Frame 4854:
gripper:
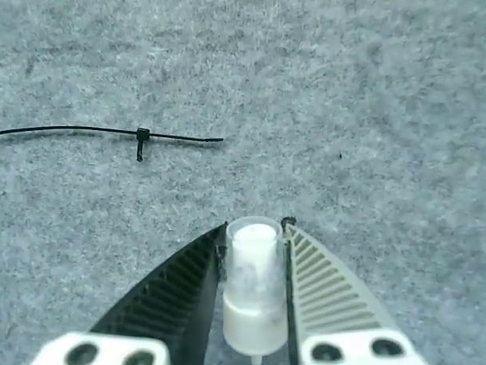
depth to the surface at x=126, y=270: 16.4 cm
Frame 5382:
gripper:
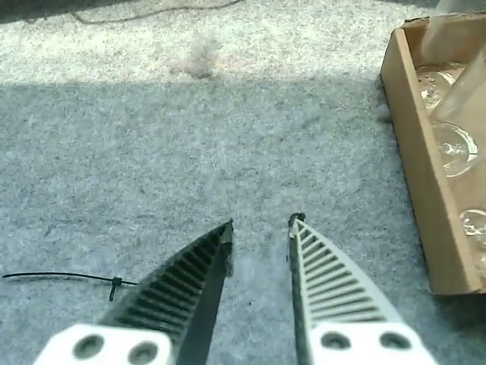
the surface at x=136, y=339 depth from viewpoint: 7.5 cm
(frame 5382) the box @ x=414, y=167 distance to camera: 19.7 cm
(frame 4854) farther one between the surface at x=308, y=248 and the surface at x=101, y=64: The surface at x=101, y=64
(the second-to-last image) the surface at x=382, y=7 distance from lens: 13.4 cm
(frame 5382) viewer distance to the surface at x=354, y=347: 7.2 cm
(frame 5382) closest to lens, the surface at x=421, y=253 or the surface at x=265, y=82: The surface at x=421, y=253
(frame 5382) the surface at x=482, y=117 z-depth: 21.9 cm
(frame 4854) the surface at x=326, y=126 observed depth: 14.1 cm
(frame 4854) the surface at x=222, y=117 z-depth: 14.8 cm
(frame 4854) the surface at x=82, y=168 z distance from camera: 16.2 cm
